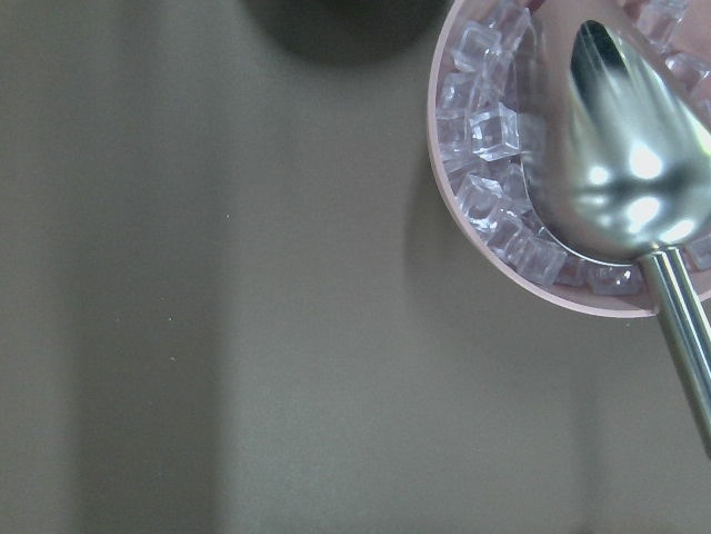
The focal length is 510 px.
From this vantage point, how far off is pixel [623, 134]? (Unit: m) 0.250 m
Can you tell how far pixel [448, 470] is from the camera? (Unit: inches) 13.5 in
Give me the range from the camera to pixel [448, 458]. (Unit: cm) 34.4 cm
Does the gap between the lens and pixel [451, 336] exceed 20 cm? Yes
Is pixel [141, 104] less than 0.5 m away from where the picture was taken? Yes
